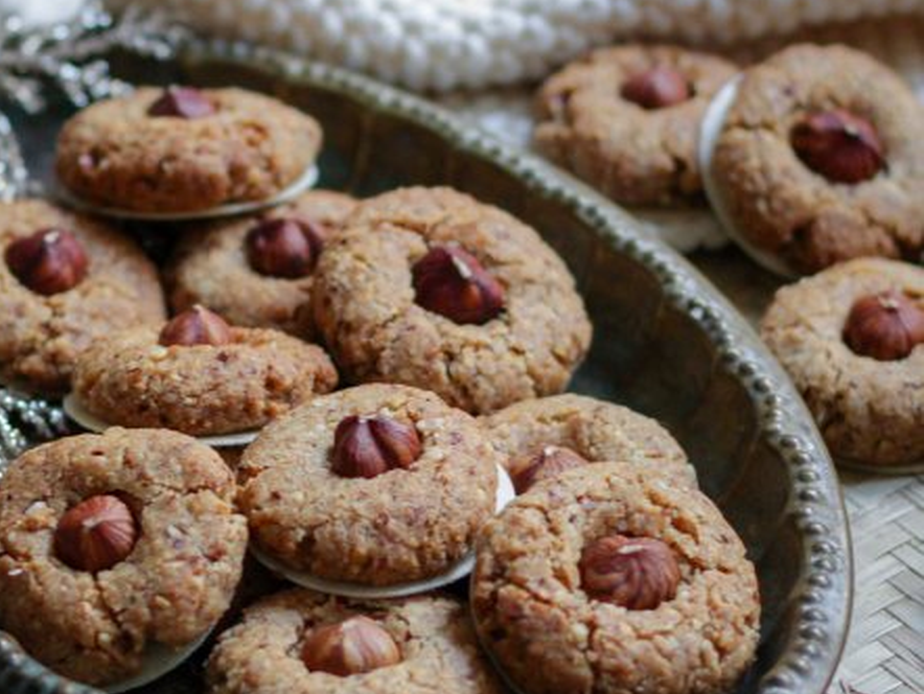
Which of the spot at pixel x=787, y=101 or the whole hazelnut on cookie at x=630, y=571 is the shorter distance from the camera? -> The whole hazelnut on cookie at x=630, y=571.
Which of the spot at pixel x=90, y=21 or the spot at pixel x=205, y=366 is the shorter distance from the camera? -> The spot at pixel x=205, y=366.
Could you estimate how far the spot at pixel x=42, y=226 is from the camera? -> 0.504 m.
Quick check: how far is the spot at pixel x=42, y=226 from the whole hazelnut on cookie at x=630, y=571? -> 0.150 m.
